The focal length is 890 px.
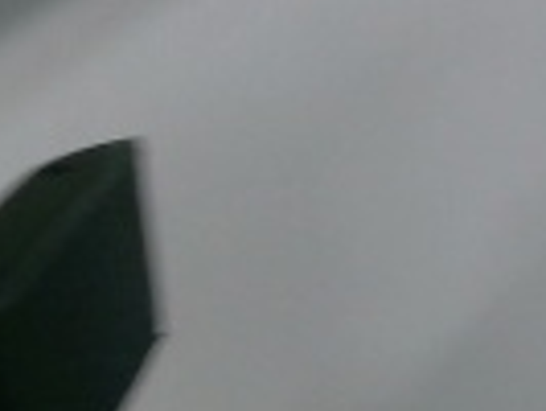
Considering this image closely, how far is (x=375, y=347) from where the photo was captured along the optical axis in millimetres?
161

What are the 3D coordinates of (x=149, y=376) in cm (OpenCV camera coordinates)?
(-2.2, 3.1, 16.5)

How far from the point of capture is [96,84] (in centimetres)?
20.3

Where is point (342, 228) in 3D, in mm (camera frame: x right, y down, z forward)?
(14, 4, 175)

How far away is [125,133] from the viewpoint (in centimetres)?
19.4

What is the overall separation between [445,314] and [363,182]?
33 mm

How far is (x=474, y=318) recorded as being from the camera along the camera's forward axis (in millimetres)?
161

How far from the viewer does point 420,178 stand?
0.584 feet

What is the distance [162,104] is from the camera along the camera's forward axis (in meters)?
0.20

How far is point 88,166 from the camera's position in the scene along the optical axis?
3.96 inches

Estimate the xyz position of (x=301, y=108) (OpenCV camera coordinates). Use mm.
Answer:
(7, -20, 191)

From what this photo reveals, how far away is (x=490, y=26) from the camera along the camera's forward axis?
7.66 inches

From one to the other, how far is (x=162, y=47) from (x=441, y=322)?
9.1 centimetres

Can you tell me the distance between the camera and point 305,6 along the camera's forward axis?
0.674ft

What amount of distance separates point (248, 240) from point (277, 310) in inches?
0.64

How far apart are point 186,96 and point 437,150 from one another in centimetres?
5.6
